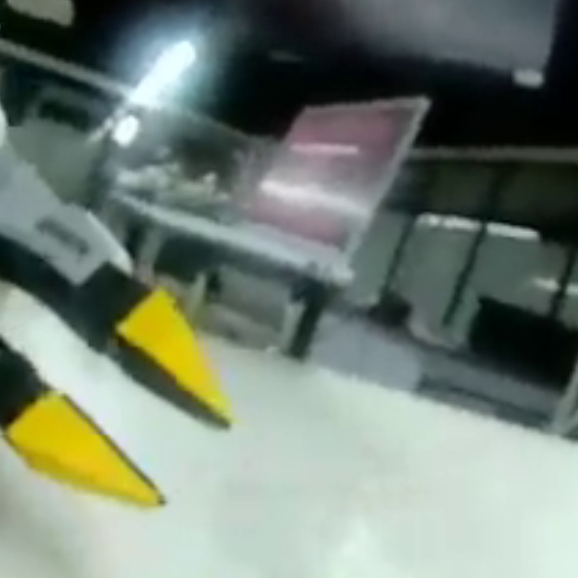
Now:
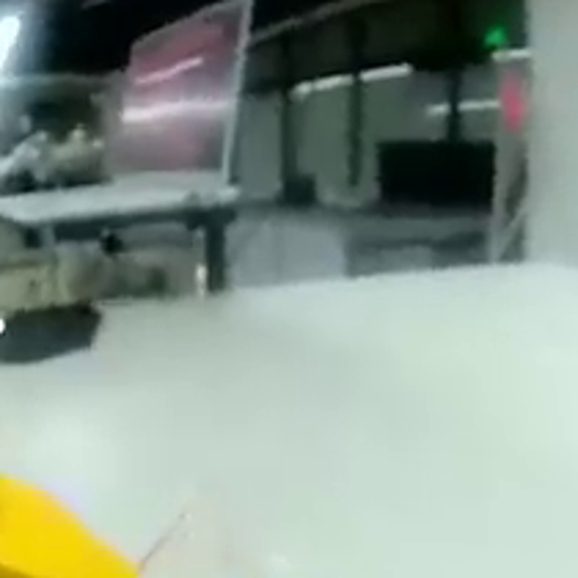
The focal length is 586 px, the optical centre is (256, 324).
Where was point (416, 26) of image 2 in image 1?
[556, 197]
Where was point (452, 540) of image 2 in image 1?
out of view
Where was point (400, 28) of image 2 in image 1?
[540, 194]
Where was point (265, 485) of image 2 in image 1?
[303, 514]
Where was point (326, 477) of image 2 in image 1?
[358, 529]
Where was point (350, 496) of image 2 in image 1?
[376, 551]
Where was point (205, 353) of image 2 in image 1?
[274, 400]
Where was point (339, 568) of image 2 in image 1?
out of view
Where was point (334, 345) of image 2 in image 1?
[392, 439]
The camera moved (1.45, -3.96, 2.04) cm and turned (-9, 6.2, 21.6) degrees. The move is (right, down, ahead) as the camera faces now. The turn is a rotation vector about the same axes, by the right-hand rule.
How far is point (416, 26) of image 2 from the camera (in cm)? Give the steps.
Match in image 1: (556, 197)
Lens distortion: too large to triangulate
Depth ≈ 353.9 cm
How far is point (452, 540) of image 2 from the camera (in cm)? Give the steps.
Match in image 1: out of view, so can't triangulate
Depth ≈ 24.2 cm
